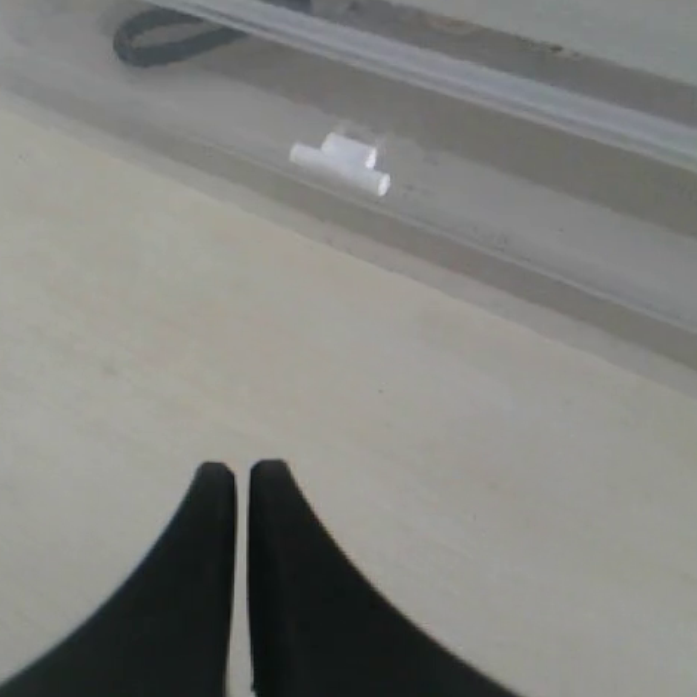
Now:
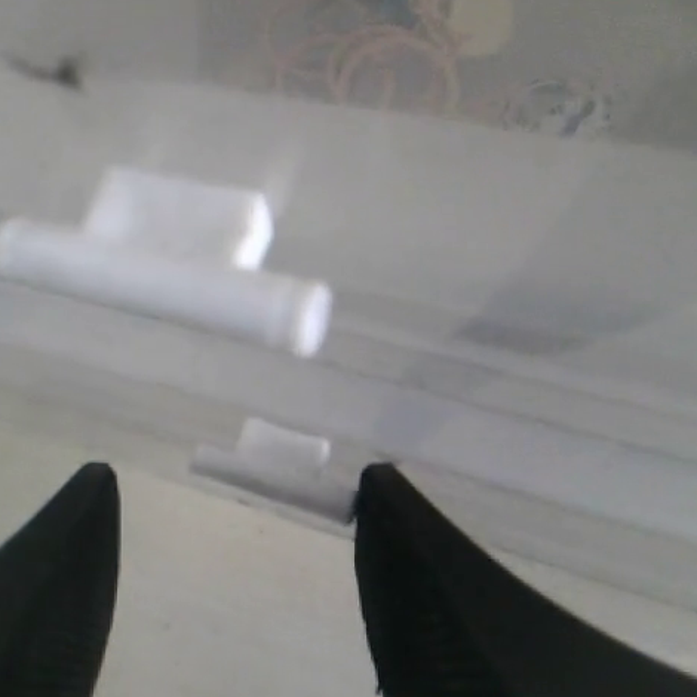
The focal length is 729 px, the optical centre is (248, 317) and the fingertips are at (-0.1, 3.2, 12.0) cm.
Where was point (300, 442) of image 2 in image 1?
[358, 148]
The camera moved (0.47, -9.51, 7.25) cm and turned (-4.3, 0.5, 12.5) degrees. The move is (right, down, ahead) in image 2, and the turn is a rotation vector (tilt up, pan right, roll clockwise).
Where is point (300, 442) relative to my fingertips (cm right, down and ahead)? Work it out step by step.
Match in image 1: (358, 148)
Lens distortion: small
Corrected for the turn = (358, 148) rotated by (4.3, -0.5, -12.5) degrees = (308, 70)
Parallax in y = 70 - 442 = -372 px
Pixels from centre = 70 - 317 = -247 px
Depth = (focal length * move down - pixels from centre * move ahead) / parallax = (729 * (-9.51) - (-247) * 7.25) / (-372) = (-6932.79 - (-1790.75)) / (-372) = -5142.04 / (-372) = 13.8 cm
Right of the camera = (x - centre x) * depth / focal length = (300 - 248) * 13.8 / 729 = 1.0 cm
Down from the camera = (y - centre y) * depth / focal length = (442 - 317) * 13.8 / 729 = 2.4 cm
From the fingertips = (right, down, depth) - fingertips = (1.0, 2.4, 13.8) - (-0.1, 3.2, 12.0) = (1.1, -0.8, 1.8) cm
Between the fingers? no
